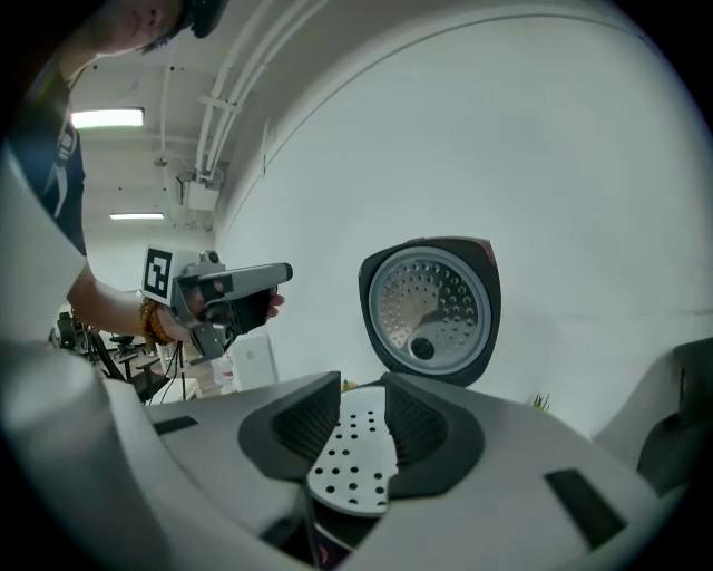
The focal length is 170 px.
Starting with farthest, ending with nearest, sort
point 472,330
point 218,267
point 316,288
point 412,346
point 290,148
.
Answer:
point 290,148
point 316,288
point 412,346
point 472,330
point 218,267

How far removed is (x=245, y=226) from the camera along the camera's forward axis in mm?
1408

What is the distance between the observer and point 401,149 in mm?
417

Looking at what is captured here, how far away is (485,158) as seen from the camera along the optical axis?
283 millimetres

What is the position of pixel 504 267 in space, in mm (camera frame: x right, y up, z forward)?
(307, 47, 295)

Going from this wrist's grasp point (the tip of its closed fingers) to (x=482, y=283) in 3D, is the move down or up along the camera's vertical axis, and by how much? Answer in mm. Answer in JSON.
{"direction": "up", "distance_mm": 61}

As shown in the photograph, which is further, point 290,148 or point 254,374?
point 254,374

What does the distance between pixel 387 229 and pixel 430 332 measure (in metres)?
0.32

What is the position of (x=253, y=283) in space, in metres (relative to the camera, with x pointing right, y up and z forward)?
(-0.105, 0.005, 0.149)

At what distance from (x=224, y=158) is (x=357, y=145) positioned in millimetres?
3041

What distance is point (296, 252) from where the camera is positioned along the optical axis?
802mm

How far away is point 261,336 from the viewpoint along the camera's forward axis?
1.10 metres

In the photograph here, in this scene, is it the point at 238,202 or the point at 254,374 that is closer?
the point at 254,374

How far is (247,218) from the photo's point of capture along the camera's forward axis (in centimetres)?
136.2

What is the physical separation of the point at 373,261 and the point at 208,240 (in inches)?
210.48

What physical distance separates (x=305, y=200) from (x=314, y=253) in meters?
0.28

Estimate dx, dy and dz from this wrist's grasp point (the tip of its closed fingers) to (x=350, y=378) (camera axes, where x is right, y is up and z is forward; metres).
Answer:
(-0.034, -0.300, 0.510)

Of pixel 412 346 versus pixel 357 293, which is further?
pixel 357 293

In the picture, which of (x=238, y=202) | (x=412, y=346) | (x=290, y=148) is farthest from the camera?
(x=238, y=202)

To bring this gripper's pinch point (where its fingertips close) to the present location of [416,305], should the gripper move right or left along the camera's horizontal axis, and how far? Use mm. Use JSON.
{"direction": "right", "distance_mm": 108}

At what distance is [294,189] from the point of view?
2.615 ft

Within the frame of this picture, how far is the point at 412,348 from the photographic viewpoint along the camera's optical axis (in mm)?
314

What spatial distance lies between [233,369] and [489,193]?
165.7cm

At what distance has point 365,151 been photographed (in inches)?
19.59

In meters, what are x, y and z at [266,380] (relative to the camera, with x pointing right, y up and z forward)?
(-0.721, -0.704, 1.101)

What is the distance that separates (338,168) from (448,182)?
44.6 cm

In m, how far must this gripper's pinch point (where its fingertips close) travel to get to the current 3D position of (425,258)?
0.21
